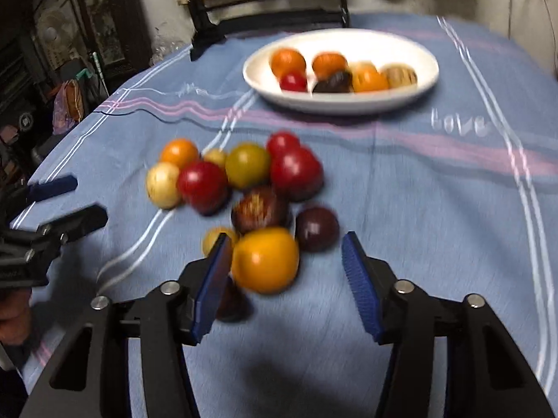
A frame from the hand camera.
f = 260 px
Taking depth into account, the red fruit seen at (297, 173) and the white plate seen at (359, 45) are 11.7 inches apart.
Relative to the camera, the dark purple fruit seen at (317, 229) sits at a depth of 5.9 inches.
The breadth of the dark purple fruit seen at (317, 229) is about 1.1 inches.
